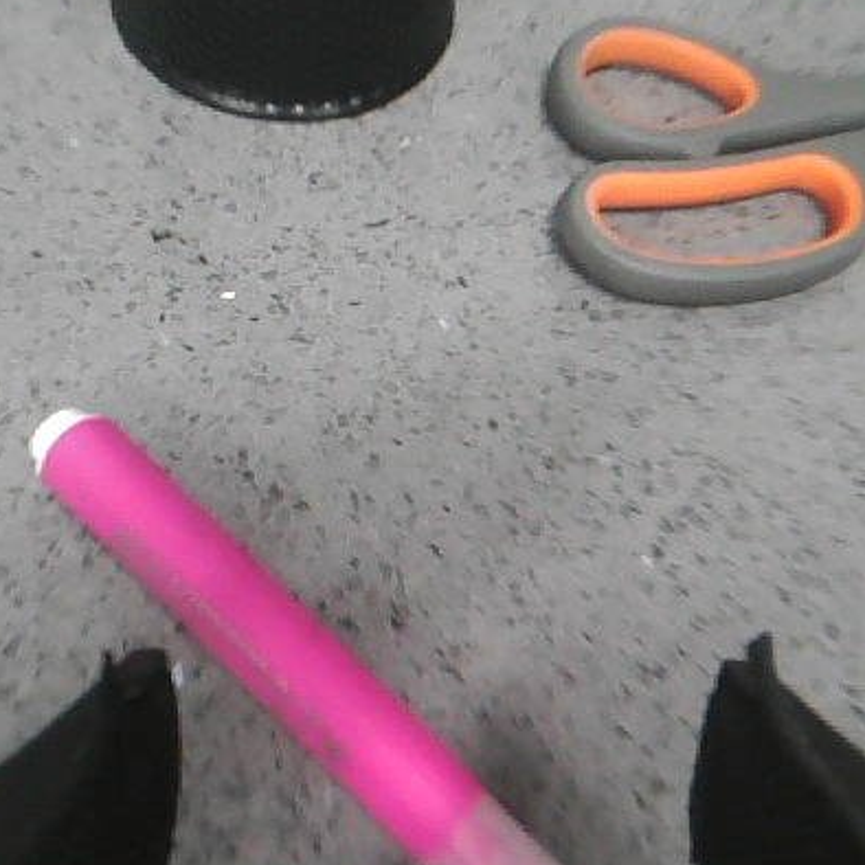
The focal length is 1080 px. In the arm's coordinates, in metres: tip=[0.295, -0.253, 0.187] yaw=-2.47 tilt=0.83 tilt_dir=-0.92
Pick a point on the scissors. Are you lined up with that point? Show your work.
Scissors: pixel (833, 139)
Going straight down, the gripper lands at: (418, 803)
Offset right in the image ≈ 0.089 m
Offset up in the image ≈ 0.148 m
Image right, in the arm's axes = (cos(yaw), sin(yaw)) = (cos(-2.47), sin(-2.47)) = (-0.783, -0.622)
Image up, in the arm's axes = (-sin(yaw), cos(yaw)) = (0.622, -0.783)
Move = offset right × image right + offset up × image up = 0.089 × (-0.783, -0.622) + 0.148 × (0.622, -0.783) = (0.022, -0.171) m
Goal = tip + move = (0.295, -0.253) + (0.022, -0.171) = (0.317, -0.424) m
Distance to move = √(0.022² + (-0.171)²) = 0.172 m
Lined up (within 0.02 m)? 0.172 ≥ 0.02, so no
